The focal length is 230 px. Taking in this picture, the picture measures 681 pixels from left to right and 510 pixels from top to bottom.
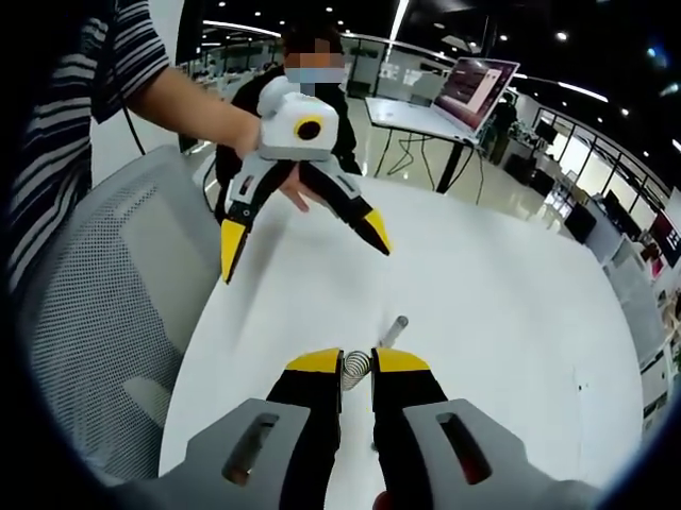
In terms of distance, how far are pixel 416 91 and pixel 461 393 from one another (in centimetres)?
522.3

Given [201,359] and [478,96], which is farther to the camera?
[478,96]

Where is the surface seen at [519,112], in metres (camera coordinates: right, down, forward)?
(3.421, -2.829, 2.882)

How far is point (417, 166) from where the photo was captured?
8.164 feet

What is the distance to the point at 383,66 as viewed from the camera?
3556 millimetres

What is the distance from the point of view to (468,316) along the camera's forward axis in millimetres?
270

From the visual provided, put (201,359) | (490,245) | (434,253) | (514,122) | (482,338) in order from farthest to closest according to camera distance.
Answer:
(514,122)
(490,245)
(434,253)
(482,338)
(201,359)

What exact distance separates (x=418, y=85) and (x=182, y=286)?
5.245 m

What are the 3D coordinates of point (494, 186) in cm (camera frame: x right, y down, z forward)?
(218.0, -99.7, 280.3)

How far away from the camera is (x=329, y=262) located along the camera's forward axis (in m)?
0.301

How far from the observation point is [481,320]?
0.267m

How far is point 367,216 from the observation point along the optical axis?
232 millimetres

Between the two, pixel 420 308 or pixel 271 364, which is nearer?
pixel 271 364

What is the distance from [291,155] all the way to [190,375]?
0.249 metres

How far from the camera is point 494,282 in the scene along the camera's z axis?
32.5cm

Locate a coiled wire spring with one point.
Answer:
(358, 371)

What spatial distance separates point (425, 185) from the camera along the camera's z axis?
7.071 feet

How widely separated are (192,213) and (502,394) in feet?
1.462
